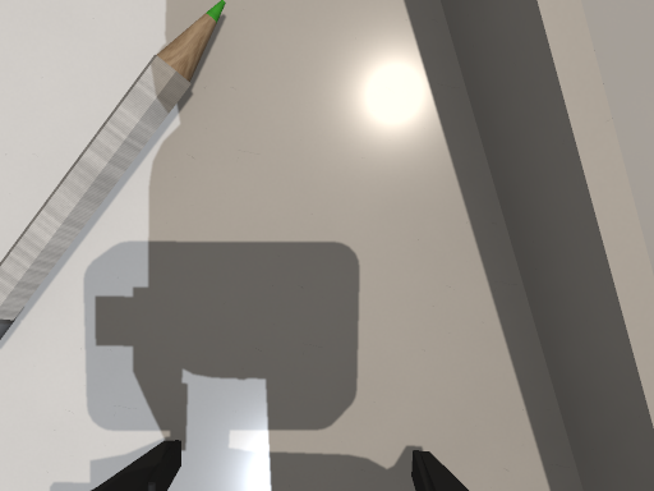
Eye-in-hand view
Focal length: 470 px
(1) What's the z-distance of the tray at [328, 251] from the camera, in millimeters?
Solution: 122 millimeters.
(2) If I'm looking through this camera, how far away is the pencil at [101, 165], in millimeters?
Solution: 109 millimeters.
(3) How far off is the spot at pixel [383, 73] from whoever took this picture, in millimeters?
Solution: 118 millimeters.
(4) How far is the pencil at [101, 165] away from the tray at [328, 251], in millimeters?
Solution: 58 millimeters.
(5) How far away does the spot at pixel [482, 171] sit from the point where this was shot, in millimeters?
Solution: 121 millimeters.
(6) Say the depth of the spot at pixel [110, 293]. (Unit: millimeters)
Solution: 123 millimeters.
